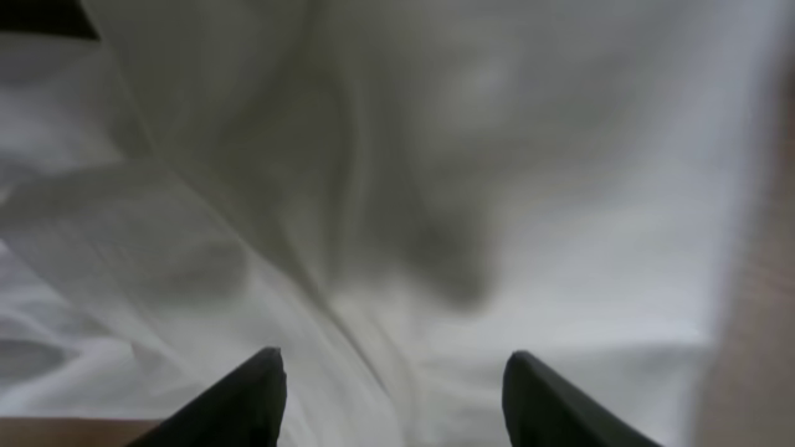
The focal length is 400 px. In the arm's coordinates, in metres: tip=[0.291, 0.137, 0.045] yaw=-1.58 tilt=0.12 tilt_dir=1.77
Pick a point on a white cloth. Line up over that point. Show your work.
White cloth: at (449, 181)
Going straight down, the gripper lands at: (412, 252)
Error right in the picture: about 0.011 m
Error up in the picture: about 0.027 m
Picture right, in the arm's axes = (cos(yaw), sin(yaw)) = (cos(-1.58), sin(-1.58)) = (-0.009, -1.000)
Picture up, in the arm's axes = (-sin(yaw), cos(yaw)) = (1.000, -0.009)
Move = error right * picture right + error up * picture up = 0.011 * (-0.009, -1.000) + 0.027 * (1.000, -0.009) = (0.027, -0.011) m
Goal = tip + move = (0.291, 0.137) + (0.027, -0.011) = (0.318, 0.126) m
Distance to move = sqrt(0.027^2 + (-0.011)^2) = 0.029 m
Lined up to begin with (within 0.02 m)? 0.029 >= 0.02, so no
